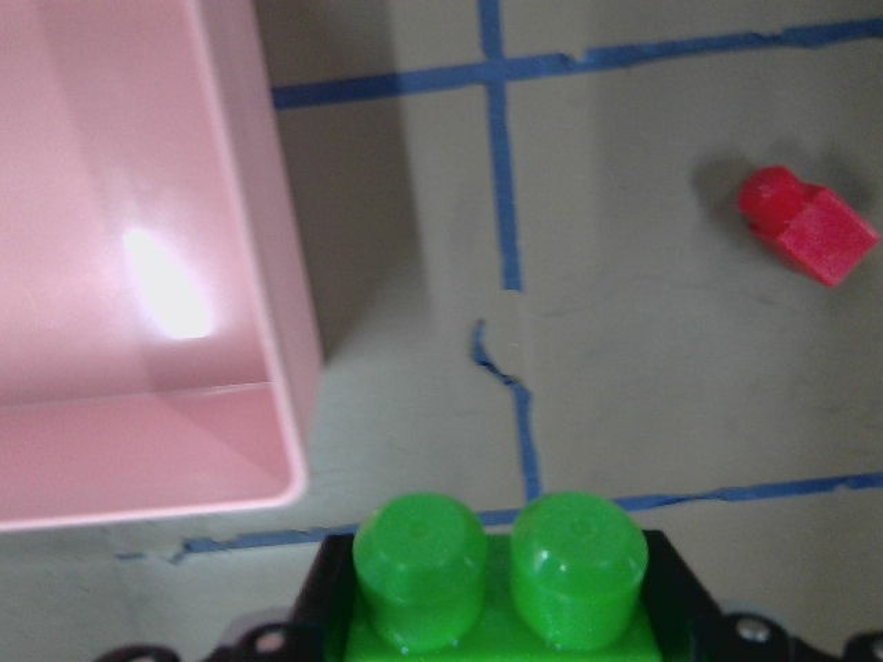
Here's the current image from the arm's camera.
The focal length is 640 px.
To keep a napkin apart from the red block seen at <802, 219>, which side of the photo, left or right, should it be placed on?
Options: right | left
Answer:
left
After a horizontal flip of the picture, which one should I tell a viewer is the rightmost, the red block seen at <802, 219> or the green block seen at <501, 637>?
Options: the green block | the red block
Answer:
the green block
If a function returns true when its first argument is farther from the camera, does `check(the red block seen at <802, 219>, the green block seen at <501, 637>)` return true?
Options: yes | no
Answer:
yes
